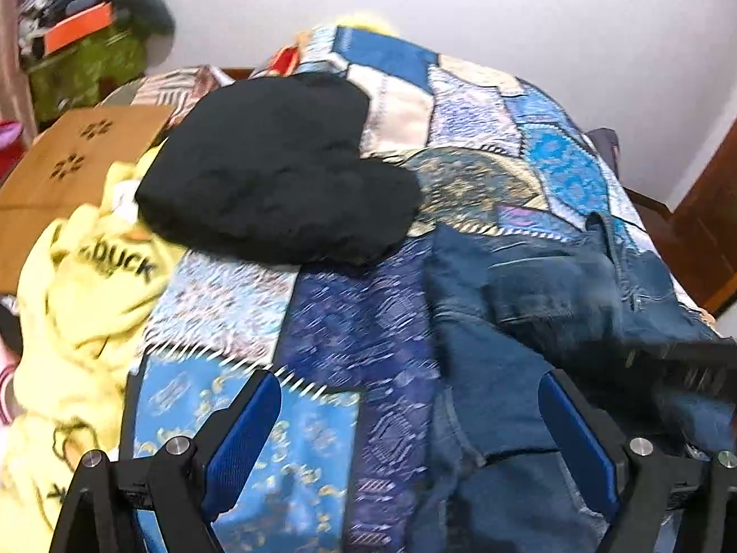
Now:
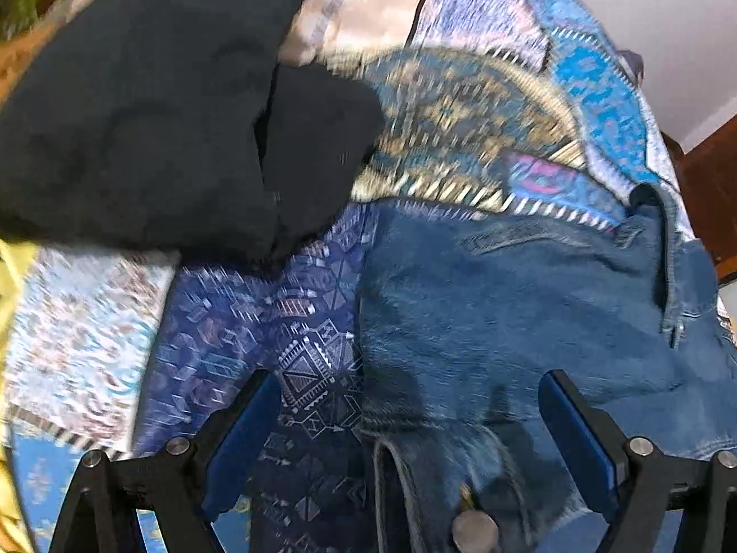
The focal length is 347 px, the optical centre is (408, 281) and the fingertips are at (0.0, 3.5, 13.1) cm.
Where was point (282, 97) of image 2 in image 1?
[363, 173]
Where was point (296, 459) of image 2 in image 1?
[394, 352]
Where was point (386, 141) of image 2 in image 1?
[425, 206]
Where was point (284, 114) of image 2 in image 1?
[367, 183]
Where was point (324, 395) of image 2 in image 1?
[410, 320]
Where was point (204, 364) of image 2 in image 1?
[325, 320]
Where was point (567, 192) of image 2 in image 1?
[537, 223]
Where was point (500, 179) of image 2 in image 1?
[495, 220]
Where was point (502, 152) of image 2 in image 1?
[494, 205]
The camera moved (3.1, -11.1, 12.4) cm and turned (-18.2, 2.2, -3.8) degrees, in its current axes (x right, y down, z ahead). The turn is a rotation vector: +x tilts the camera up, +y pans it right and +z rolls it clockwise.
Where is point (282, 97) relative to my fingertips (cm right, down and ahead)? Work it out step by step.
Match in image 1: (363, 173)
Lens distortion: too large to triangulate
Estimated depth ≈ 18.8 cm
Right of the camera ≈ -8.1 cm
Down from the camera ≈ -11.7 cm
From the fingertips = (right, down, depth) − fingertips = (-8.1, -11.7, 18.8) − (0.0, 3.5, 13.1) = (-8.1, -15.2, 5.7) cm
Between the fingers? no
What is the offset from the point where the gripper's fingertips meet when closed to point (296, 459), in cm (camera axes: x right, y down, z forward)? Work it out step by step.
Match in image 1: (394, 352)
Lens distortion: too large to triangulate
Estimated depth ≈ 13.8 cm
Right of the camera ≈ -5.2 cm
Down from the camera ≈ 8.2 cm
From the fingertips = (right, down, depth) − fingertips = (-5.2, 8.2, 13.8) − (0.0, 3.5, 13.1) = (-5.2, 4.7, 0.7) cm
Between the fingers? no
